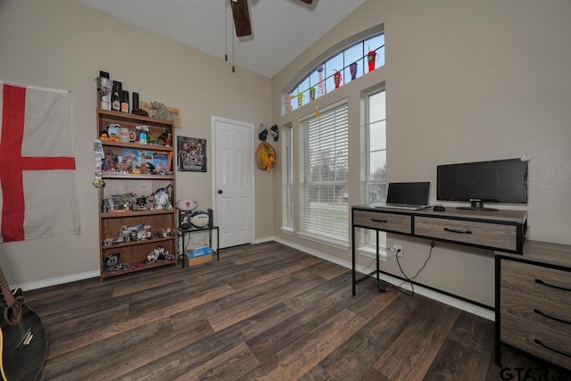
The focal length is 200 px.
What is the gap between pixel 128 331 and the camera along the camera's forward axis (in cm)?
147

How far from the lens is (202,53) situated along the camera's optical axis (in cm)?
316

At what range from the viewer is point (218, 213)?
3.33m

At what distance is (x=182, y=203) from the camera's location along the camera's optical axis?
288cm

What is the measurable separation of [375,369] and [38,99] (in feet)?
12.7

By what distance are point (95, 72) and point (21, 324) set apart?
105 inches

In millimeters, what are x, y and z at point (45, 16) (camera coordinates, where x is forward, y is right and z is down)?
(2156, -2633, -1905)

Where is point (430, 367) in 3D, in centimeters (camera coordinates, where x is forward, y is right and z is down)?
(116, 85, 104)

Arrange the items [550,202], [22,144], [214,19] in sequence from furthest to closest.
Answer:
[214,19], [22,144], [550,202]

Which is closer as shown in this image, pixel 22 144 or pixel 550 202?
pixel 550 202

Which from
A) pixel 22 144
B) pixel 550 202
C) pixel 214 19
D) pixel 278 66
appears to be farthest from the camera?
pixel 278 66

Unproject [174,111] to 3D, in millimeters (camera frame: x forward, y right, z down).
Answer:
(2914, -1644, -1175)

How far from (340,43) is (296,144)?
1.51 metres

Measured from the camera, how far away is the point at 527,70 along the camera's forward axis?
4.57 feet

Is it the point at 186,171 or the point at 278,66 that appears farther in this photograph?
the point at 278,66

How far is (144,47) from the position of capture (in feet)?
8.91

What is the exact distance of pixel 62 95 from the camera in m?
2.22

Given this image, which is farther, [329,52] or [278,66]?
[278,66]

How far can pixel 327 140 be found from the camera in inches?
114

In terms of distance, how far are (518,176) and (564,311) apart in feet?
2.86

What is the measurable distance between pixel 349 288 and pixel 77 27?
429 cm

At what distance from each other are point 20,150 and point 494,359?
14.1 feet

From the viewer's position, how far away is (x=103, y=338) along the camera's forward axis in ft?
4.62
